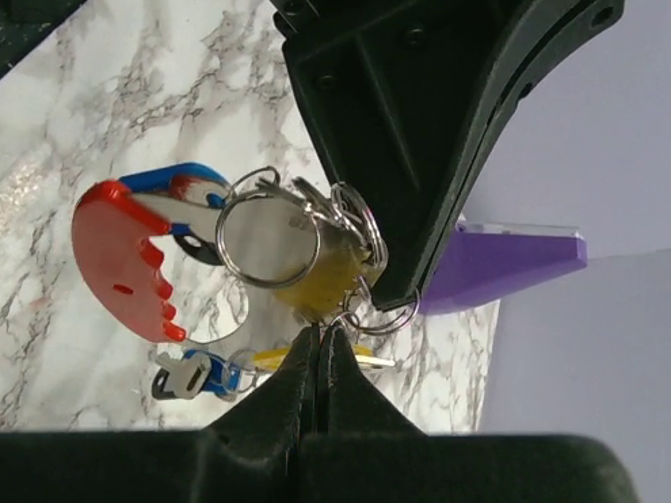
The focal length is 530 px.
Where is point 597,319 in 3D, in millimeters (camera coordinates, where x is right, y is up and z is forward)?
(399, -103, 797)

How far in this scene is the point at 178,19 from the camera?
1.374 feet

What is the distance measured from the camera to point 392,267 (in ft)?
0.524

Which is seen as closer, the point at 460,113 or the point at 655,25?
the point at 460,113

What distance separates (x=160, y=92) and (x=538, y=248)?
406 millimetres

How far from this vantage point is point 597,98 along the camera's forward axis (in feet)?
2.136

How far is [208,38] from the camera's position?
441 mm

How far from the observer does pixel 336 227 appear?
149 mm

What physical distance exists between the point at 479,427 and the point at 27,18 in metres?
0.721

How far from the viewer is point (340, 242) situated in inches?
5.90

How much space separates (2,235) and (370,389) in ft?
0.908

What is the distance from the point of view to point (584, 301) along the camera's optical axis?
0.827 meters

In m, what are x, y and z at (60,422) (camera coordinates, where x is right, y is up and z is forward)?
(-0.160, -0.099, 0.306)

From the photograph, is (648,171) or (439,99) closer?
(439,99)

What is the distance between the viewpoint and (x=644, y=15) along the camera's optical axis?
56.5cm

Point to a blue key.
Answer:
[212,374]

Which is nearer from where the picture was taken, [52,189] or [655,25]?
[52,189]

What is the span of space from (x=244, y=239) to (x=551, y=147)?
677mm
